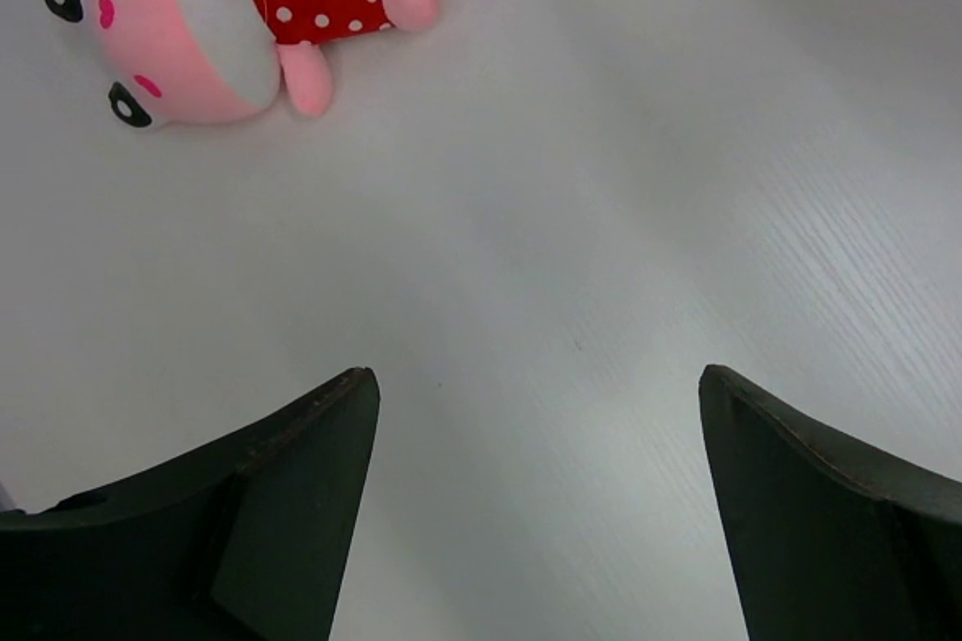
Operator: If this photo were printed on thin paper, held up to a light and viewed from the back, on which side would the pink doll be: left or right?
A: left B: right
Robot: B
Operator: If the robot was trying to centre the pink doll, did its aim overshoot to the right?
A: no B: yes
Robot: B
